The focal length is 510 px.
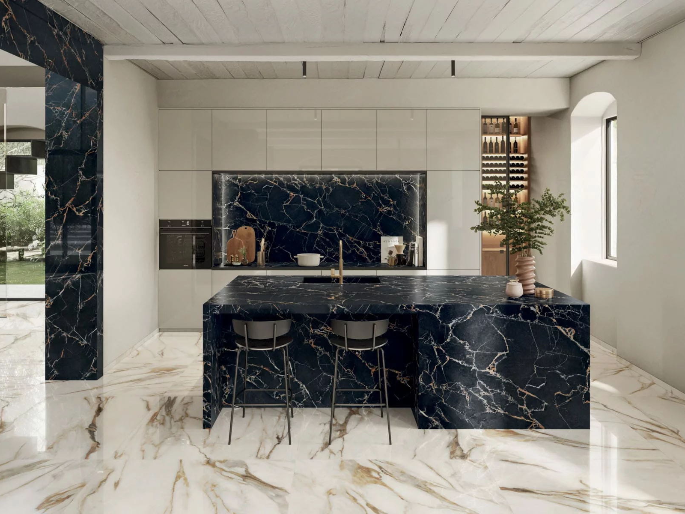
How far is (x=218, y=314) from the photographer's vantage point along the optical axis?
3127 millimetres

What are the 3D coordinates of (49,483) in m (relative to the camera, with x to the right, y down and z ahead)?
(-1.44, 1.11, 2.49)

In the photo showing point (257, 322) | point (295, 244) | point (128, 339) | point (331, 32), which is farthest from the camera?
point (295, 244)

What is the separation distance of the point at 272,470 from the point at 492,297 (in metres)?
1.71

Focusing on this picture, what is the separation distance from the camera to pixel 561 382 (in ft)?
10.3

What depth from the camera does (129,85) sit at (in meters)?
4.68

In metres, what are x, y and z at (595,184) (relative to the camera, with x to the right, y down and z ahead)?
(2.67, -0.76, 5.41)

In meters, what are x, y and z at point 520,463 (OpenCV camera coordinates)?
(0.95, 1.11, 2.74)

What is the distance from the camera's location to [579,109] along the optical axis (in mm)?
5262

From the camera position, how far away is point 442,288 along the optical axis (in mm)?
3607

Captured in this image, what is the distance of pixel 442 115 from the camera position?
5.40m

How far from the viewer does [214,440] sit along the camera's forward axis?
2.98m

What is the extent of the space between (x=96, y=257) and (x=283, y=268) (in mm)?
1903

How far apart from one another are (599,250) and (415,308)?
10.8 ft

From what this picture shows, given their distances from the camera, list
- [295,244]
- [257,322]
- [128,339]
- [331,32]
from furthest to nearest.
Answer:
[295,244]
[128,339]
[331,32]
[257,322]

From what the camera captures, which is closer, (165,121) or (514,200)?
(514,200)

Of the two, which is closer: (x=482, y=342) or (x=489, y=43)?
(x=482, y=342)

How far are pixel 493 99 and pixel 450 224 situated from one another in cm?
139

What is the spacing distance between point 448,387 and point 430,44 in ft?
8.99

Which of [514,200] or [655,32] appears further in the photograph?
[655,32]

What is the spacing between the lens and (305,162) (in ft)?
17.8

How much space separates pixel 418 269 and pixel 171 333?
276 centimetres

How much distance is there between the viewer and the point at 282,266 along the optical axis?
5527 mm
